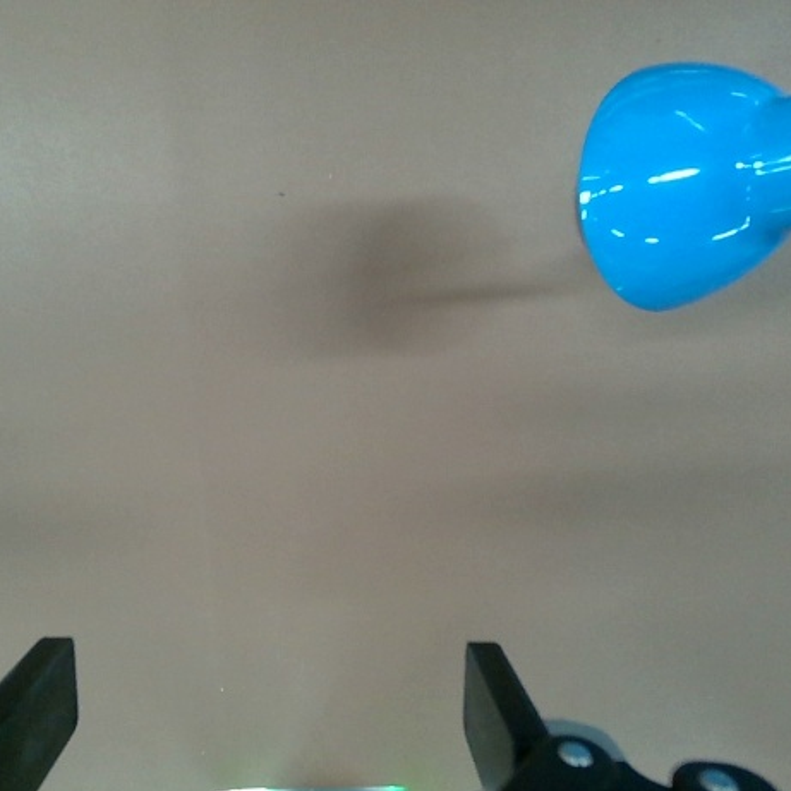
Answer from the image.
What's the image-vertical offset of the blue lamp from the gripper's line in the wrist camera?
Just 15.3 centimeters up.

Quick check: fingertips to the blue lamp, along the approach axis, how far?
13.7 centimeters more.

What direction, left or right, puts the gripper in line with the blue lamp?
Right, I think.

